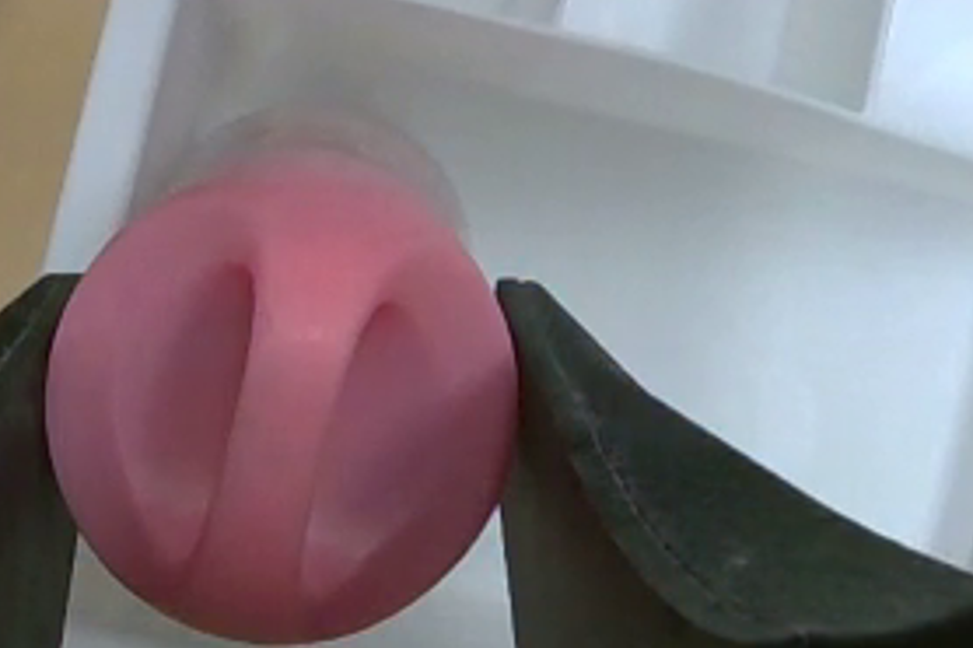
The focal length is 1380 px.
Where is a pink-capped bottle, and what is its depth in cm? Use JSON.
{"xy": [285, 352], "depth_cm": 11.2}
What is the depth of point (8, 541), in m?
0.086
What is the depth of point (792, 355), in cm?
24.7
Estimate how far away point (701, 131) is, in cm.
23.9
